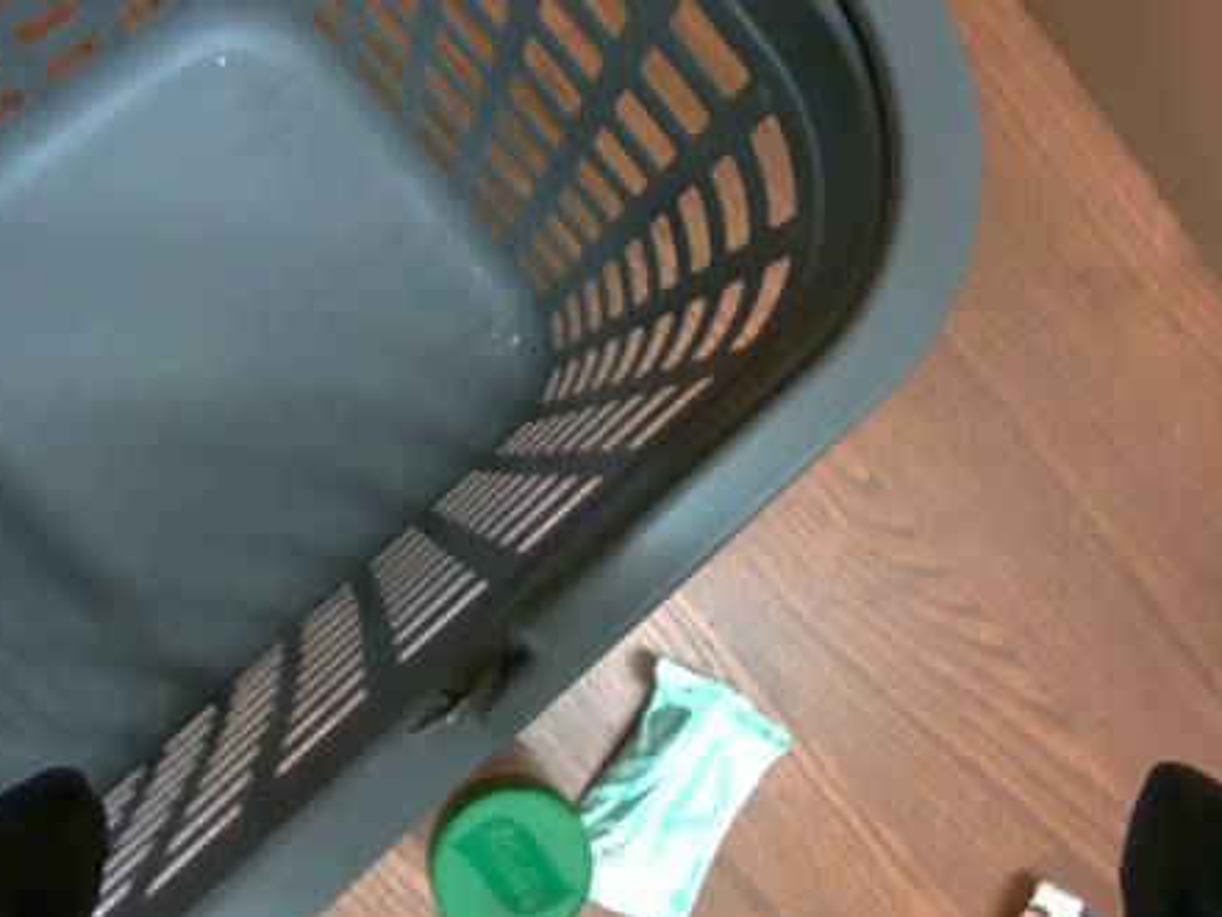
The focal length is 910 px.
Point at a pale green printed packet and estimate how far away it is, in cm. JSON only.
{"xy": [670, 793], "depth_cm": 43.3}
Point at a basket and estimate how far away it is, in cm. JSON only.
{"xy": [287, 334], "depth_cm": 42.0}
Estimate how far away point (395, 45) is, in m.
0.368
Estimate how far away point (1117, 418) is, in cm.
52.3
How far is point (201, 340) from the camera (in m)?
0.412
